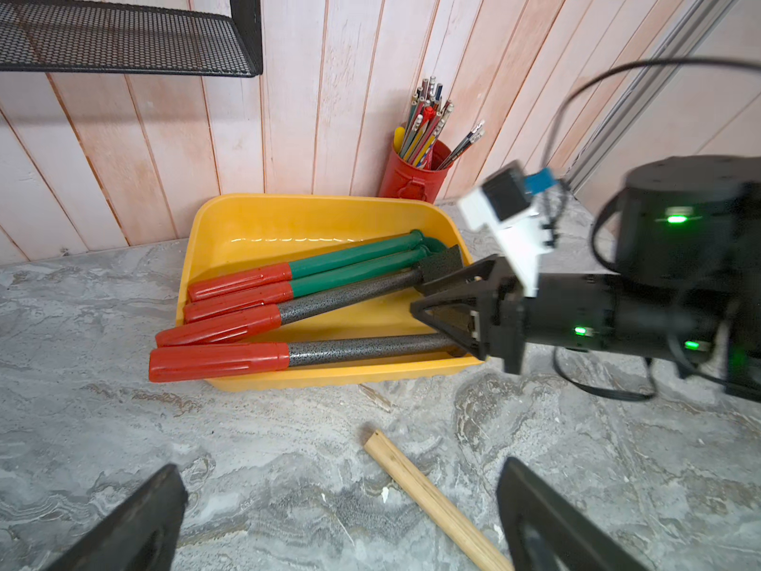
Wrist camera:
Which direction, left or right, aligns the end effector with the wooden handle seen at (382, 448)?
Right
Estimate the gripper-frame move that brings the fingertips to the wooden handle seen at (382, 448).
4.2 cm right, 19.1 cm down, 16.0 cm forward
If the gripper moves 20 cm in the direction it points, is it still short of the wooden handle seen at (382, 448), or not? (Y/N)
N
